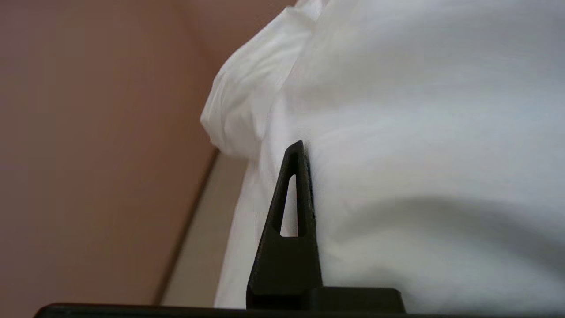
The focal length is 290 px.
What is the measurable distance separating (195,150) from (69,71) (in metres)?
0.699

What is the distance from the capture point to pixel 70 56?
3.450ft

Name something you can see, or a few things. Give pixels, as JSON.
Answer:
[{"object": "duvet", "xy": [419, 133]}]

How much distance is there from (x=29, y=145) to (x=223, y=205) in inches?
29.69

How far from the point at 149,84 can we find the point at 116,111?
0.997ft

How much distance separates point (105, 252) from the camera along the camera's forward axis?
0.947m

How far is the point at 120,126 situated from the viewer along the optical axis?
116.8 cm

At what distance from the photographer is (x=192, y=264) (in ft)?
3.764

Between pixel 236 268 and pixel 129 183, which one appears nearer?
pixel 236 268

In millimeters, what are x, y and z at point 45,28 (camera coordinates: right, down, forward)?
(-837, -473, 994)

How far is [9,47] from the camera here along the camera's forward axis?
87.0 centimetres

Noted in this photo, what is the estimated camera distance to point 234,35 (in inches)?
79.37

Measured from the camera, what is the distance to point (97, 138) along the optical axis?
1.052 meters

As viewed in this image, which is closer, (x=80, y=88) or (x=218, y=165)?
(x=80, y=88)

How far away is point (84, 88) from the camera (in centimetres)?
106.6

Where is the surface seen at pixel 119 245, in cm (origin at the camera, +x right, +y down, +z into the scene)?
(-57.7, 29.2, 100.0)

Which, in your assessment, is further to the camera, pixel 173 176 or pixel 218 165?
pixel 218 165

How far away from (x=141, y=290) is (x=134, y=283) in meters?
0.039
